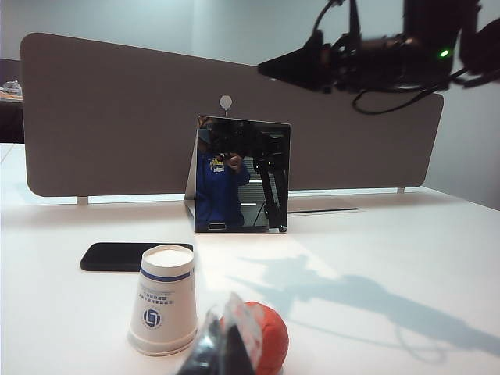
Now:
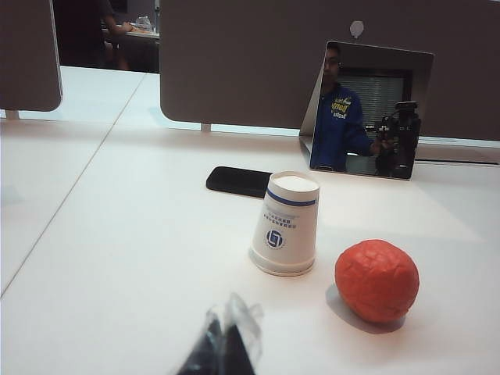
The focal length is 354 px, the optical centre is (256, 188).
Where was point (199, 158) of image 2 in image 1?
[75, 236]
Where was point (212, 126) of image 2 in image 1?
[89, 198]
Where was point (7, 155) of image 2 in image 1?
out of view
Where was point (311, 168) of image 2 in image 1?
[195, 232]
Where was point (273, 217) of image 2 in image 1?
[149, 296]
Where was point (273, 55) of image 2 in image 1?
[149, 126]
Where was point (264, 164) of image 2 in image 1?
[147, 234]
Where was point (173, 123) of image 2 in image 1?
[43, 198]
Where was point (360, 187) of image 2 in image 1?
[242, 246]
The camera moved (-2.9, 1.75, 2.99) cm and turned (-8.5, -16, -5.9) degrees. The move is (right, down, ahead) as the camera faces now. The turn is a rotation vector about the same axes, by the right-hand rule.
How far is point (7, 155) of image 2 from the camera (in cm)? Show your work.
Same point in image 1: out of view, so can't triangulate
Depth by eye: about 57.7 cm
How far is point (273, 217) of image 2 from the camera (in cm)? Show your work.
Same point in image 1: (149, 296)
Lens distortion: small
Without the rotation = (149, 296) rotated by (8.5, 16, 5.9) degrees = (246, 231)
Parallax in x = 246 - 273 = -27 px
Pixels from centre = 246 - 256 = -10 px
Depth = (focal length * move right - pixels from centre * move ahead) / parallax = (354 * (-2.9) - (-10) * 2.99) / (-27) = (-1026.6 - (-29.9)) / (-27) = -996.7 / (-27) = 36.9 cm
